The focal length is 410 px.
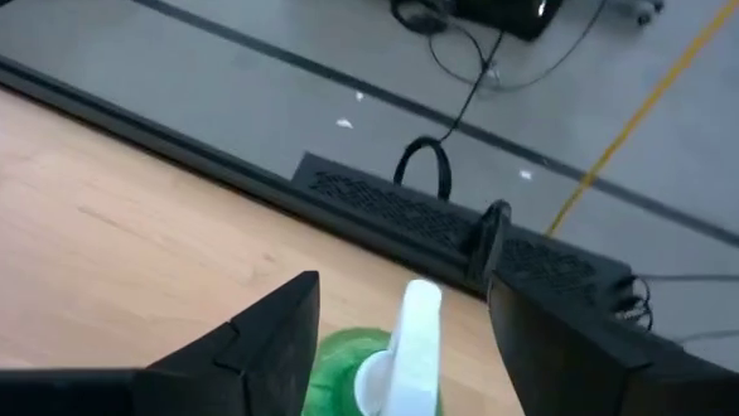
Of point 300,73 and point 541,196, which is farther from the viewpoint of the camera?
point 300,73

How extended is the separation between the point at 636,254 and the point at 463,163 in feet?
2.322

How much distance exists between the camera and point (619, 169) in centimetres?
173.5

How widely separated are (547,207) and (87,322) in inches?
60.49

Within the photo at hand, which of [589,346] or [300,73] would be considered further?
[300,73]

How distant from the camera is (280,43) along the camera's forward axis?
1790 mm

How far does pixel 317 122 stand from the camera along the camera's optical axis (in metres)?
1.558

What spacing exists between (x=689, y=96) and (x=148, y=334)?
269.1 cm

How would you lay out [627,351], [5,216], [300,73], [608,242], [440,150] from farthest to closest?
[300,73] > [608,242] > [440,150] > [5,216] > [627,351]

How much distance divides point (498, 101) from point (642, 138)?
2.287ft

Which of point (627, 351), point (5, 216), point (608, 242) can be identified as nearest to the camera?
point (627, 351)

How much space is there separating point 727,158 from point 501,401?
2302 mm

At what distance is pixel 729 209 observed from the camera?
171.5 centimetres

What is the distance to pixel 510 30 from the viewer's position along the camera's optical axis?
2123mm

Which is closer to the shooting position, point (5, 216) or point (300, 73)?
point (5, 216)

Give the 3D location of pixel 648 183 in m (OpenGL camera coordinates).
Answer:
(1.169, 0.103, -1.718)

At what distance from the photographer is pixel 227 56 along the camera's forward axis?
1.684 metres

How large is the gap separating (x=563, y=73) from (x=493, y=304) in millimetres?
2251

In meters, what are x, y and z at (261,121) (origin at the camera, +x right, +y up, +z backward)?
(-0.401, 0.321, -1.515)

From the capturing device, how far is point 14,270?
0.258 m

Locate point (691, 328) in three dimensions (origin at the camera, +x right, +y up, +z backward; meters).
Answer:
(1.078, -0.403, -1.363)

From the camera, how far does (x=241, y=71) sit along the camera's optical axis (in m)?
1.647

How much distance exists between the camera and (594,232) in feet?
4.962
